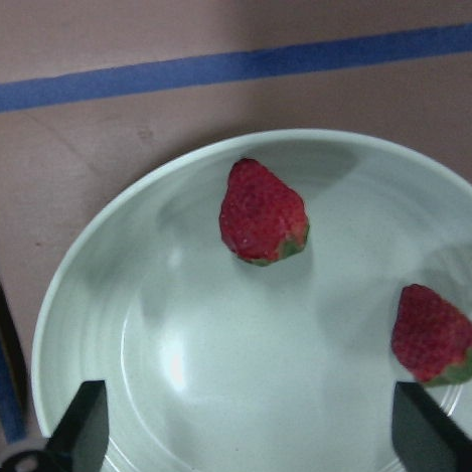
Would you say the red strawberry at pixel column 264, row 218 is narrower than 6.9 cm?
Yes.
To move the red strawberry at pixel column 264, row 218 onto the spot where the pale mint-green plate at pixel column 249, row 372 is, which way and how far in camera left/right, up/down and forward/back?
0.1 cm to the left; 6.4 cm down; 4.9 cm forward.
